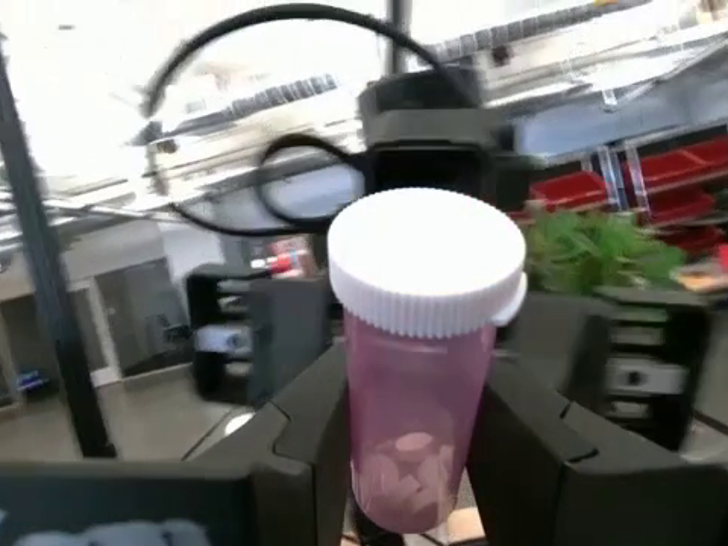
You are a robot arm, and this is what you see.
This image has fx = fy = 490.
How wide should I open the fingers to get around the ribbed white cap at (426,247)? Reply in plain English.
Edge to edge, the ribbed white cap at (426,247) spans 25 mm.
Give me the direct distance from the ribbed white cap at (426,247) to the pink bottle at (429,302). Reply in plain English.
The ribbed white cap at (426,247) and the pink bottle at (429,302) are 9 mm apart.
